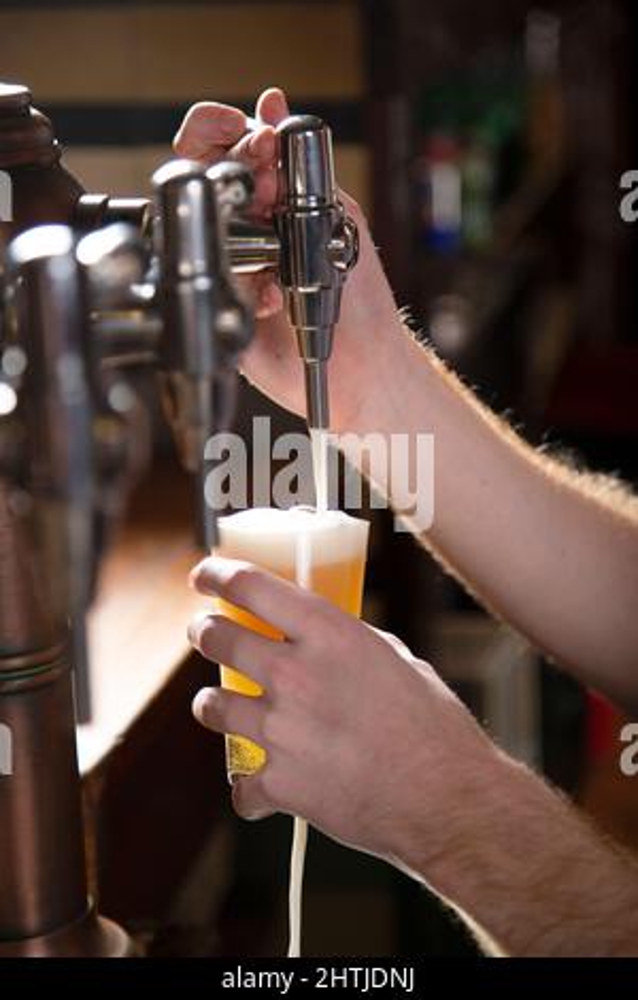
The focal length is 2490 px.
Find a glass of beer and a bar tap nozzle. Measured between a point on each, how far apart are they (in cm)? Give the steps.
Glass of beer: pixel (298, 562), depth ~ 136.9 cm
Bar tap nozzle: pixel (311, 250), depth ~ 131.0 cm
Gap across the image ~ 16.6 cm
Depth gap = 136.9 - 131.0 = 5.9 cm
Total distance = sqrt(gap across the image**2 + depth gap**2) = sqrt(16.6**2 + 5.9**2) = 17.6 cm
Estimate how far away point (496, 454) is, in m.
1.84
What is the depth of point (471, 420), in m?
1.80
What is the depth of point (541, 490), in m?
1.88
